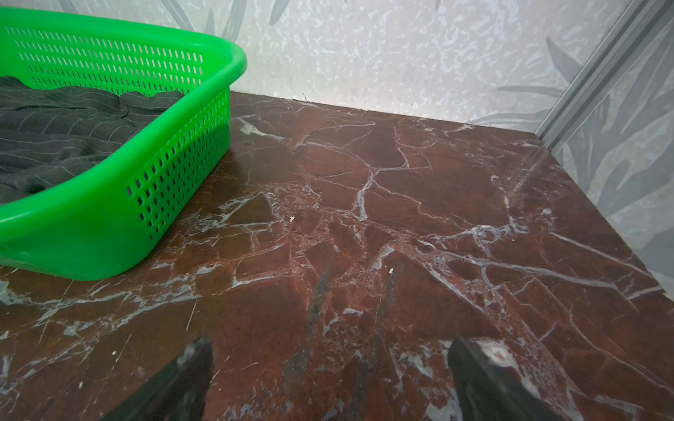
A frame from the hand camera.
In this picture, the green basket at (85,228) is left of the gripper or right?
Left
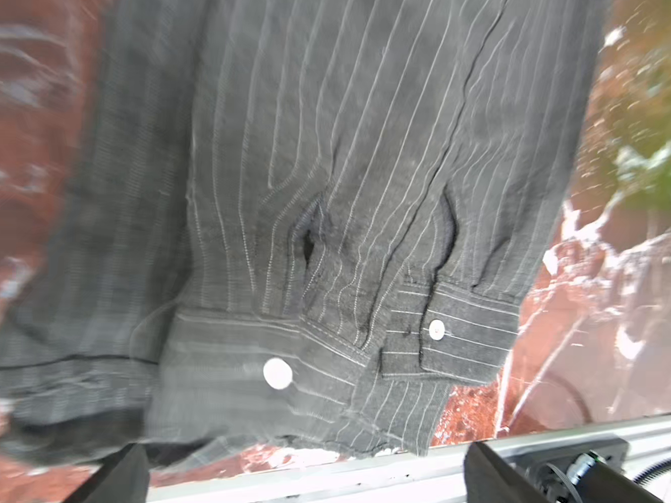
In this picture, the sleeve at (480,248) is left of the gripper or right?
Right
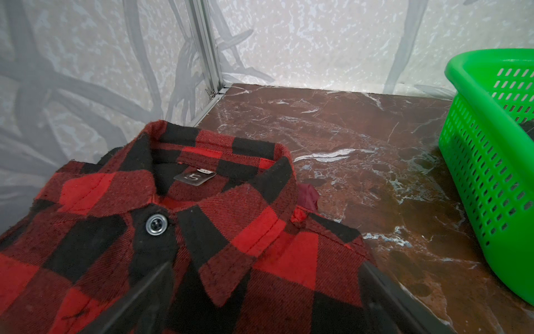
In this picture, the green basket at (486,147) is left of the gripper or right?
Right
